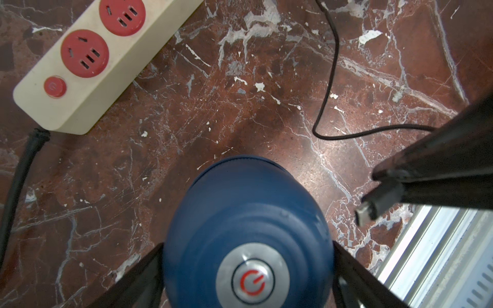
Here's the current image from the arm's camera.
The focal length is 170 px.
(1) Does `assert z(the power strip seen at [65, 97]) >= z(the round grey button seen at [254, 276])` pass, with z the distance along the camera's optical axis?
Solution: yes
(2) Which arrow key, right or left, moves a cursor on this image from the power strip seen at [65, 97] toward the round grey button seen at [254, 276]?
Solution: right
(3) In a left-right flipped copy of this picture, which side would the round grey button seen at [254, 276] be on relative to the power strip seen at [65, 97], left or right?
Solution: left
